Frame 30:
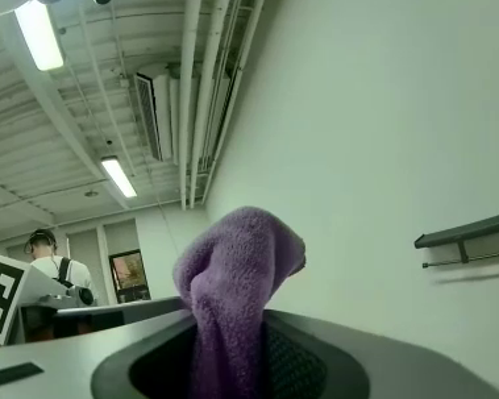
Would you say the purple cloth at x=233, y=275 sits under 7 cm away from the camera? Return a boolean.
False
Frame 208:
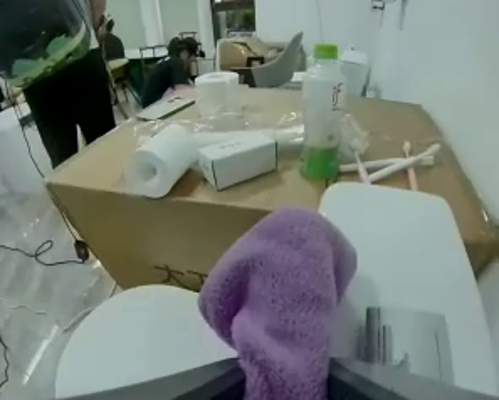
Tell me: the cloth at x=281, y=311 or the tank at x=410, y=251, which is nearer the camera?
cloth
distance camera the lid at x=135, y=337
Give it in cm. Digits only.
43.5
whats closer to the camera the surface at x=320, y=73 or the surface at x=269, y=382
surface at x=269, y=382
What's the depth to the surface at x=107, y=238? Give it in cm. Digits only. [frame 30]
357.0
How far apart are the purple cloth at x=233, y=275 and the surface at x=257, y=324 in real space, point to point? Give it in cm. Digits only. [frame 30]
2.6
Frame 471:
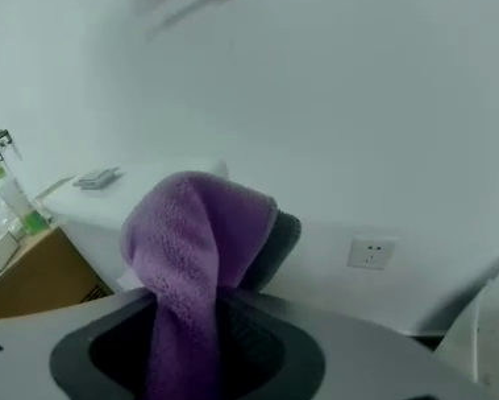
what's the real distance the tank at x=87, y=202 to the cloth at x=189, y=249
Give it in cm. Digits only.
18.6
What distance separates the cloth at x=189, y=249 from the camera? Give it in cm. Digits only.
9.2
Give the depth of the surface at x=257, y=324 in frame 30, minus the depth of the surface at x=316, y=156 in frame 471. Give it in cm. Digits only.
-22.3
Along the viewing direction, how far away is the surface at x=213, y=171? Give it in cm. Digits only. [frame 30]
289.9
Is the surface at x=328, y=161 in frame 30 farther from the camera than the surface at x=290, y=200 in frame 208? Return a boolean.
True
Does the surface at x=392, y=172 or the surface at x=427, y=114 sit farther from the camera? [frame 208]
surface at x=427, y=114
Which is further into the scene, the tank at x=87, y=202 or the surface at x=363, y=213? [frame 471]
surface at x=363, y=213
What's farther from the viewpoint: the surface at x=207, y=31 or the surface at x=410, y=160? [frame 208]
surface at x=207, y=31
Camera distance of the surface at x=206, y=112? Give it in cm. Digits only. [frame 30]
173.6
